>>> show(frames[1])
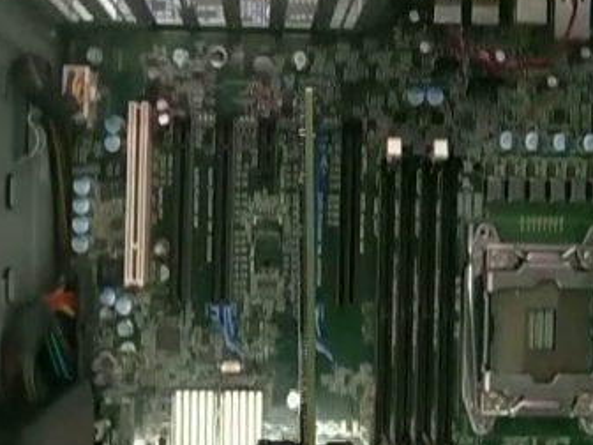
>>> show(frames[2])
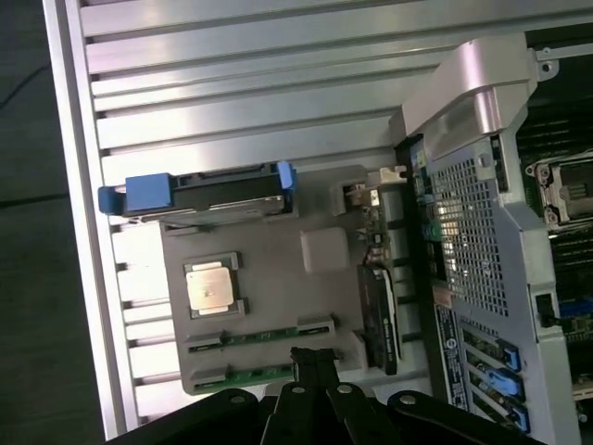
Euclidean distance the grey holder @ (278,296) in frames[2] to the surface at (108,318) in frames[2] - 18 cm
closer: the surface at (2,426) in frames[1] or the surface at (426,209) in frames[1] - the surface at (2,426) in frames[1]
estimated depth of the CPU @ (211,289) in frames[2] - 35 cm
